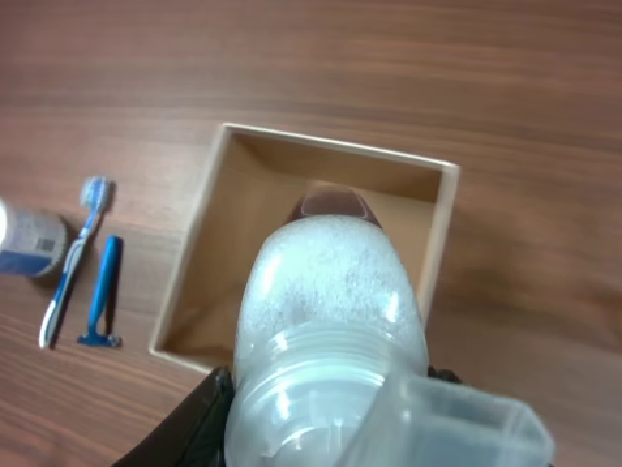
The camera depth at point 103,125 is 51.0 centimeters.
For point 438,316 versus point 223,51, closer to the camera is point 438,316.
Out of point 227,145 and point 86,348, closest to the camera is point 227,145.
